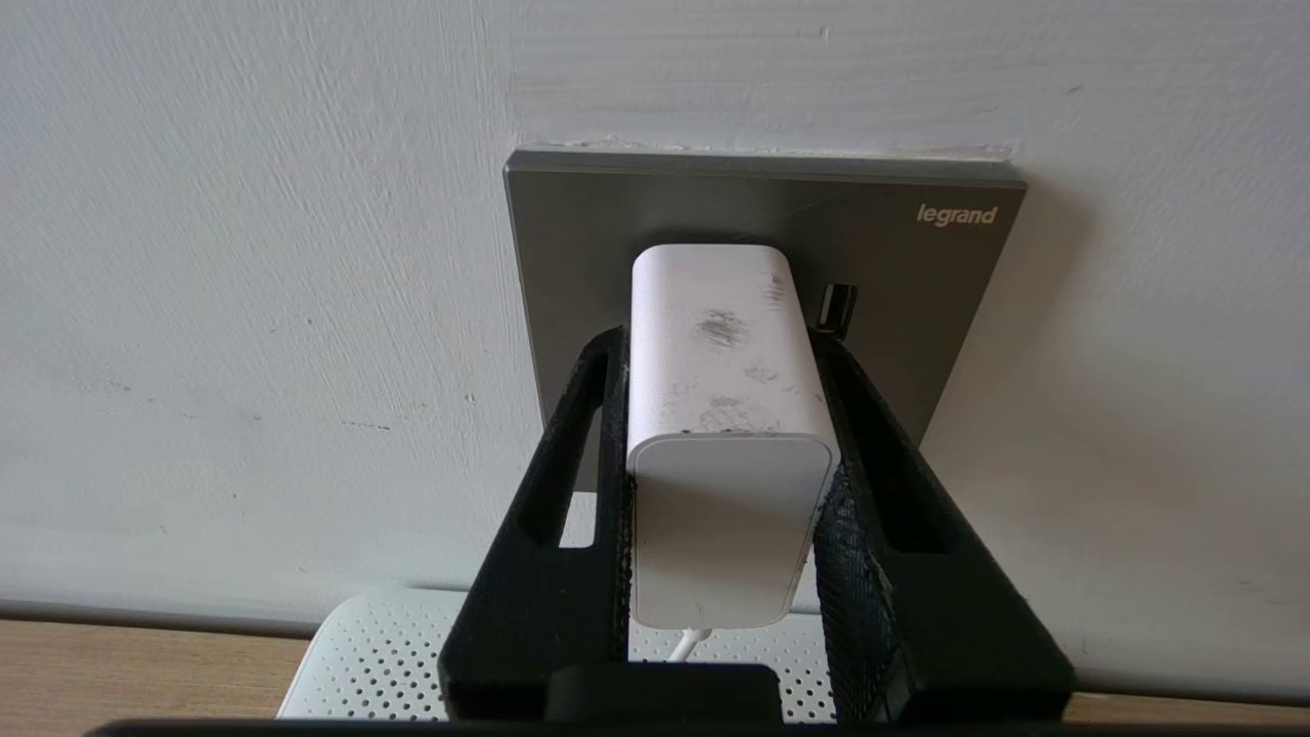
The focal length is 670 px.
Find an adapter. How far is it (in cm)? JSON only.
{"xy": [729, 408], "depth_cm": 9.1}
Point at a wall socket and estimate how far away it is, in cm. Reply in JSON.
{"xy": [920, 297], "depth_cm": 11.8}
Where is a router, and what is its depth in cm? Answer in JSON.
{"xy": [380, 655], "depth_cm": 20.5}
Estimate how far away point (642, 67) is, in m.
0.102
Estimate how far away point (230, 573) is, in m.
0.226
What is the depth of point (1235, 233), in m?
0.114
